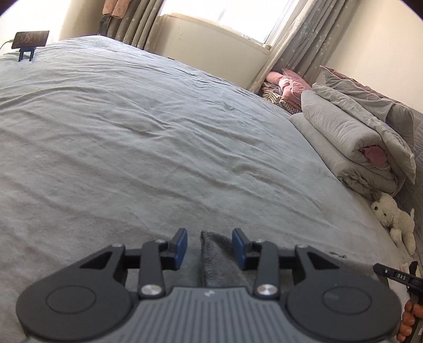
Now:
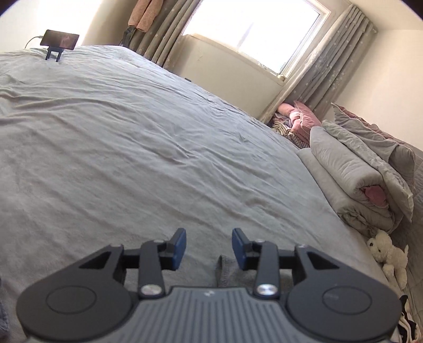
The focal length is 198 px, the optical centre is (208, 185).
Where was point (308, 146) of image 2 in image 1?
[300, 111]
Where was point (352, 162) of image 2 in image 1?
[348, 123]
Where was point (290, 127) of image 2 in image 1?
[280, 94]
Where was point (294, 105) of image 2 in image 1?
[282, 73]
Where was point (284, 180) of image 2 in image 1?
[276, 145]
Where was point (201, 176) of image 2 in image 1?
[178, 146]
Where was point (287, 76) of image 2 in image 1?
[272, 44]
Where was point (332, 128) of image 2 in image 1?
[323, 90]
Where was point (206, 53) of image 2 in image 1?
[187, 30]
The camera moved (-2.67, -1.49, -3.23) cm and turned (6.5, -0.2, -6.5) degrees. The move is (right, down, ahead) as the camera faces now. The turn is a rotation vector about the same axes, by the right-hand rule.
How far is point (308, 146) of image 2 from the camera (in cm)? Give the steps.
Same point in image 1: (300, 111)
Lens distortion: too large to triangulate
Estimated depth ~ 157.4 cm
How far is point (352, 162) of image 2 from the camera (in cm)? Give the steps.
Same point in image 1: (348, 123)
Lens distortion: too large to triangulate
Estimated depth ~ 65.9 cm
